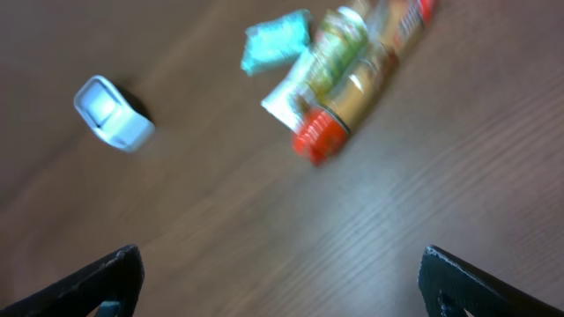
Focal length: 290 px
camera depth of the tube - 361 millimeters
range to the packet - 479 millimeters
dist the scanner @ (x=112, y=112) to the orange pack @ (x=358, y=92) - 467 millimeters
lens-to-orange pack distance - 365 millimeters
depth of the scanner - 554 millimeters
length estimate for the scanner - 156 millimeters
